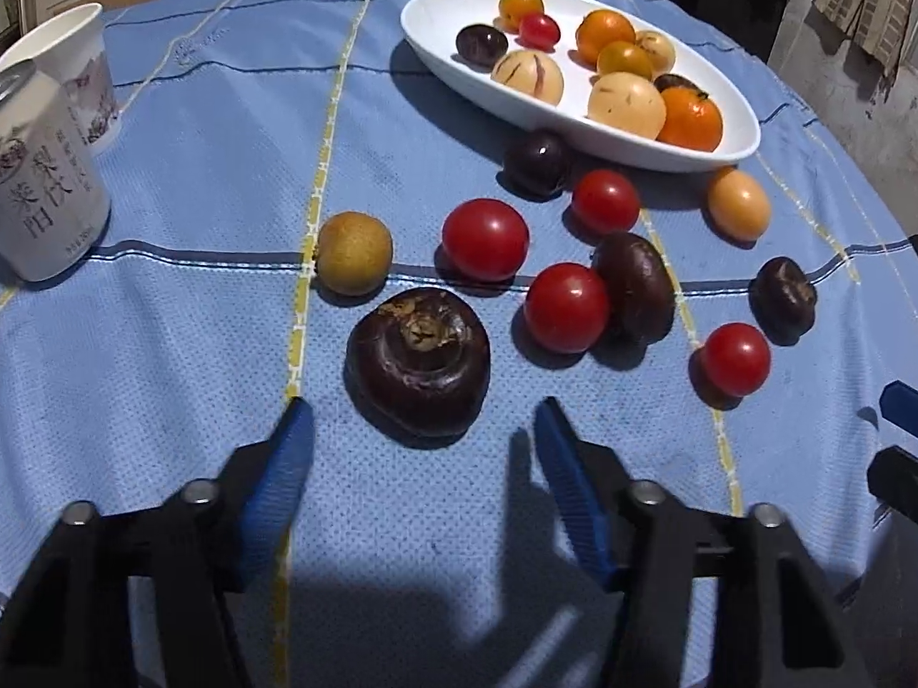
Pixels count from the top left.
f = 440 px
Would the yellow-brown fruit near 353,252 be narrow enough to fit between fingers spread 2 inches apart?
Yep
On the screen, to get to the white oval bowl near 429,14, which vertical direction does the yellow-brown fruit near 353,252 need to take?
Up
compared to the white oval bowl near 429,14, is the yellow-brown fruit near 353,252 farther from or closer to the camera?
Closer
